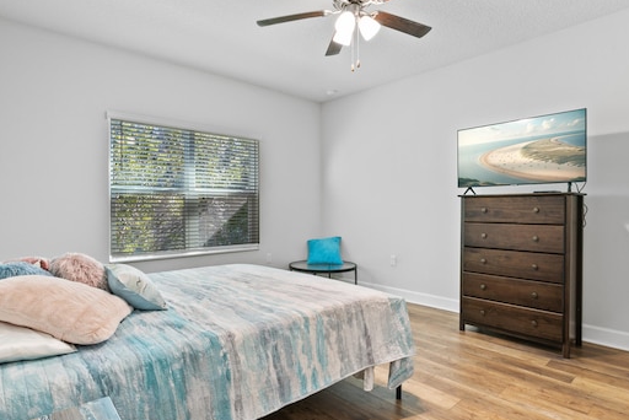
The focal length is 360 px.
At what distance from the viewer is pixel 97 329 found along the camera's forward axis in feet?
4.40

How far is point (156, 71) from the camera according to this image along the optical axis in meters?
3.65

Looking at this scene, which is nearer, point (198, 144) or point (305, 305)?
point (305, 305)

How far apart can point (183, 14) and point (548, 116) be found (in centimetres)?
305

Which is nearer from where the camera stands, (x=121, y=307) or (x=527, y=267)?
(x=121, y=307)

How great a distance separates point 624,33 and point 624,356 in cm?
255

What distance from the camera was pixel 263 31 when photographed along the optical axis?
314cm

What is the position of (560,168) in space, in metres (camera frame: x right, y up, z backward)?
(1.98, 0.33, -3.06)

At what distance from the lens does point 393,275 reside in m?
4.61

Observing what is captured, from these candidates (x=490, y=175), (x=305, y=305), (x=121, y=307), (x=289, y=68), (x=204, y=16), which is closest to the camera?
(x=121, y=307)

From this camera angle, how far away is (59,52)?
3.04 metres

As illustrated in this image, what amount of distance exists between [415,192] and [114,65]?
3.50 metres

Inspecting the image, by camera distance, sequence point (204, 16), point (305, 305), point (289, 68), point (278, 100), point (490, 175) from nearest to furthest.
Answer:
1. point (305, 305)
2. point (204, 16)
3. point (490, 175)
4. point (289, 68)
5. point (278, 100)

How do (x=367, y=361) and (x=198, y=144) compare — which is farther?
(x=198, y=144)

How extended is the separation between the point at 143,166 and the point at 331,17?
2269 millimetres

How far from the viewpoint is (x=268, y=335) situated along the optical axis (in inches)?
64.5

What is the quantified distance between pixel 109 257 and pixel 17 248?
715mm

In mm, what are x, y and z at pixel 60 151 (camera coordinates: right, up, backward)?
(-2257, 518, -3062)

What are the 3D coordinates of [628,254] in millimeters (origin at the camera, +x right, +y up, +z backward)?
(2511, -360, -3068)

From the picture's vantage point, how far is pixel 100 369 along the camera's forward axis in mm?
1185

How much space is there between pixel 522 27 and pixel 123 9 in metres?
3.34

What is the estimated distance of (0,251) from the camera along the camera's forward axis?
2.76 metres

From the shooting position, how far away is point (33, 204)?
292 centimetres
